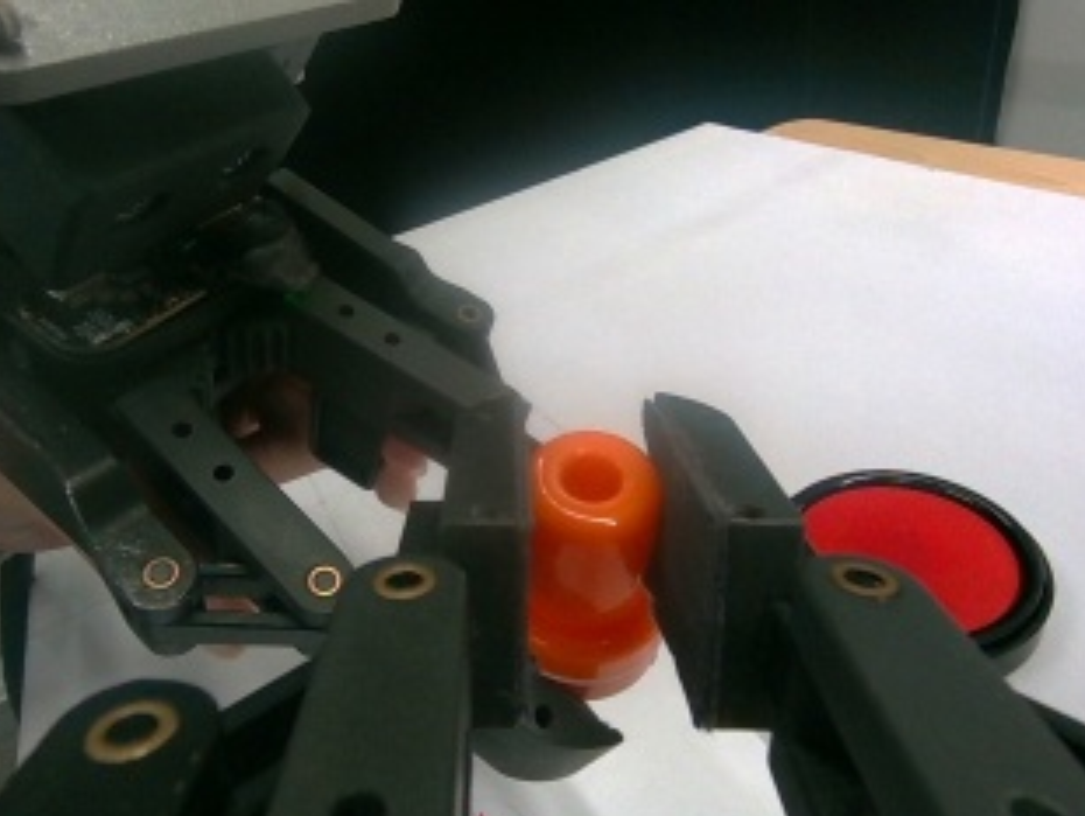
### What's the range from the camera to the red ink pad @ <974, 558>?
19.5 centimeters

